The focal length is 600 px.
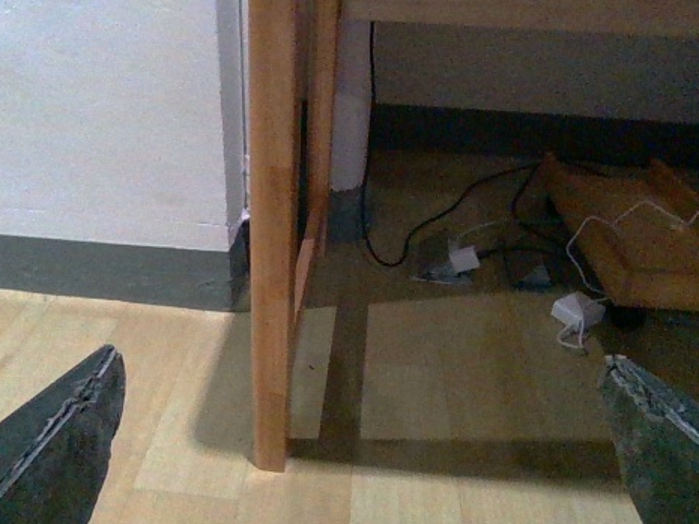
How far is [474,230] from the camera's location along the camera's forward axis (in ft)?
3.929

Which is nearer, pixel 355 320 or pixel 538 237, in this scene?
pixel 355 320

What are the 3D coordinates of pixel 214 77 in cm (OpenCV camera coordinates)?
(-17.1, -23.3, 74.0)

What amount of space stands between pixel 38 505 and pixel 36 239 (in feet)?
2.997

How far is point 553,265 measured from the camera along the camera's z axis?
1.100 m

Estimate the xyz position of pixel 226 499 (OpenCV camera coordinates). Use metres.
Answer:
(-0.136, 0.261, 0.656)

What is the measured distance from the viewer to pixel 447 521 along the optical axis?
0.648m

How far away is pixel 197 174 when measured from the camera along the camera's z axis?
806 mm

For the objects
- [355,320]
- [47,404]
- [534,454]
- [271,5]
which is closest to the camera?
[47,404]

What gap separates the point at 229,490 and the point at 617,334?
63.8 centimetres

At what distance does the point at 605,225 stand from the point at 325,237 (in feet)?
1.607

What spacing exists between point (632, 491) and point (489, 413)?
725 mm

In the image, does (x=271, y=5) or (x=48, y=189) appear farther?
(x=48, y=189)

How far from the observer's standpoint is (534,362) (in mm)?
889

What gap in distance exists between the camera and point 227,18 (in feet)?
2.345

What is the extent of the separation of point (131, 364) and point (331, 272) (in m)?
0.372

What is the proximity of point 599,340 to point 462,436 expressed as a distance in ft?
1.042

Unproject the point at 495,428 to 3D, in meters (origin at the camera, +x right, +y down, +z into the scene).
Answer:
(0.181, 0.209, 0.769)

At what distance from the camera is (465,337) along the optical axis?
92.8cm

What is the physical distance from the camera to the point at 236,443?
71.9cm

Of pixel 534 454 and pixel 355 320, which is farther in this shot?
pixel 355 320

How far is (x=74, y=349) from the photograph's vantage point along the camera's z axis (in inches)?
33.23

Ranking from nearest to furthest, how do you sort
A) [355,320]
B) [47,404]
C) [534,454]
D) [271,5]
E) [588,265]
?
1. [47,404]
2. [271,5]
3. [534,454]
4. [355,320]
5. [588,265]
